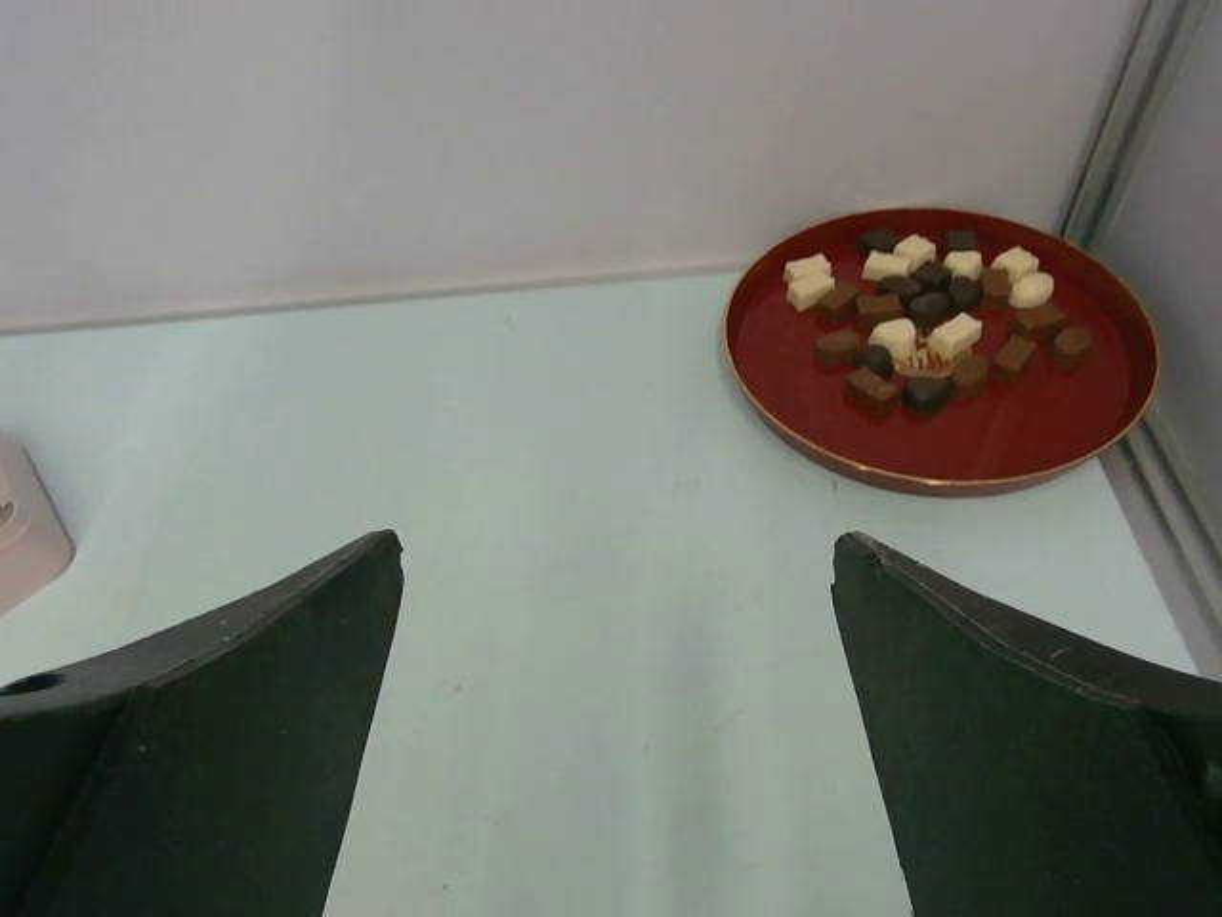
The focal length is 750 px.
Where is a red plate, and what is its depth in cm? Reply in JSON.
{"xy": [1020, 434], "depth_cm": 50.0}
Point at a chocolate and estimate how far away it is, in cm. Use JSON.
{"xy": [1012, 362], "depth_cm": 52.1}
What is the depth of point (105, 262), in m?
0.689
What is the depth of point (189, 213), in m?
0.645
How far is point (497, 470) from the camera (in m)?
0.543
